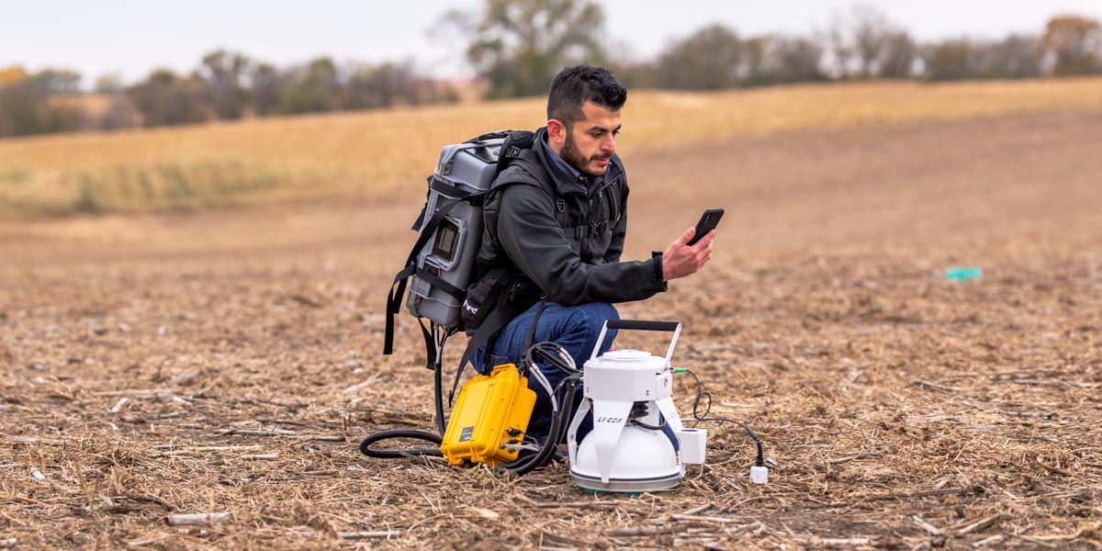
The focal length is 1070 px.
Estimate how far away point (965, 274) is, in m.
10.77
